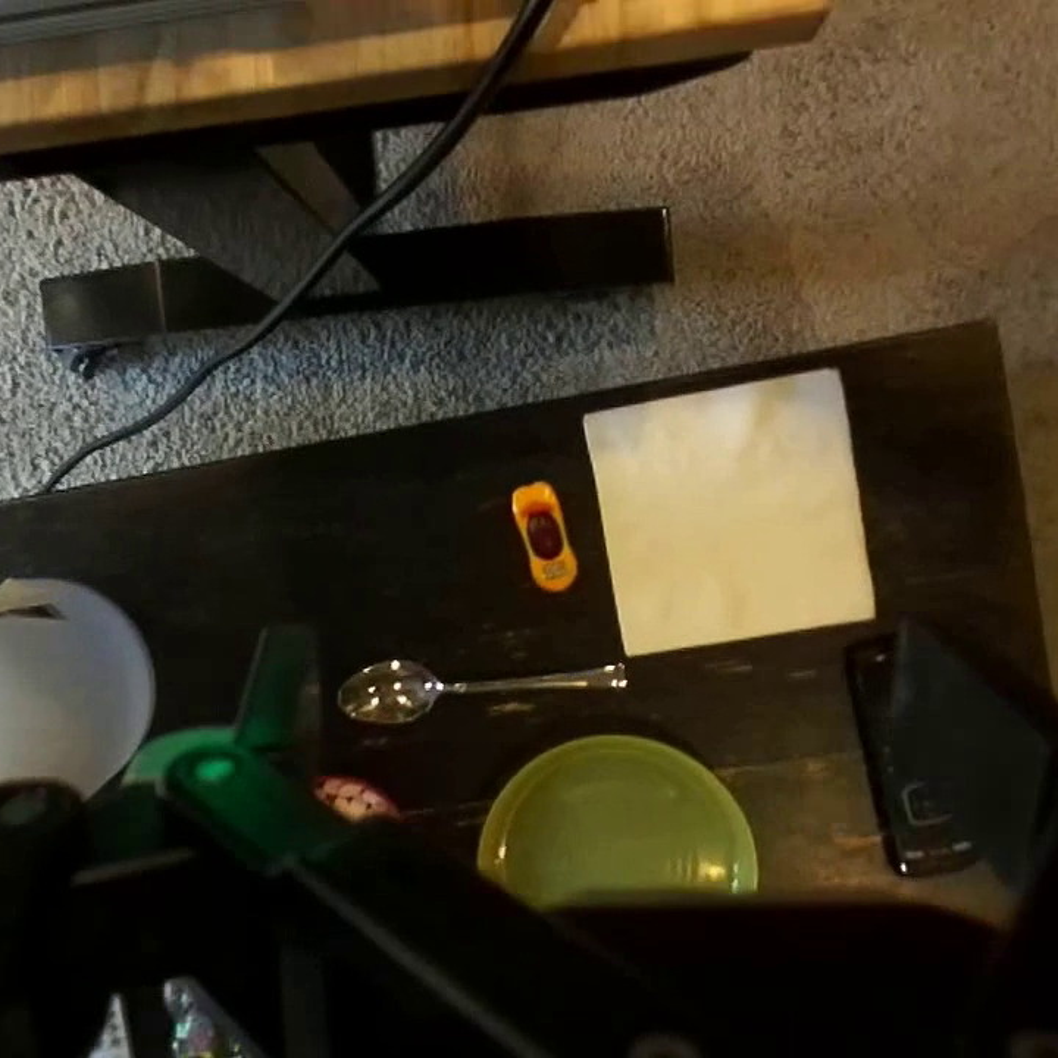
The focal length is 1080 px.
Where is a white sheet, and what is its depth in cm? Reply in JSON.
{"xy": [733, 510], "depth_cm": 71.6}
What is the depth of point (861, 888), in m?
0.72
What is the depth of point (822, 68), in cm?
106.7
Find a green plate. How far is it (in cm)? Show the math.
Location: (620, 814)
Edge pixels: (482, 827), (740, 809)
Size in the image = sqrt((740 - 482)^2 + (827 - 809)^2) = 259 px
Physical size ≈ 17.3 cm
Distance from the camera = focal length * physical size / size in the image = 1080 * 17.3 / 259 = 72.1 cm
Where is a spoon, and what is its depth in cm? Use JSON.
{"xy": [393, 689], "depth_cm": 75.5}
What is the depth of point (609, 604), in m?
0.73
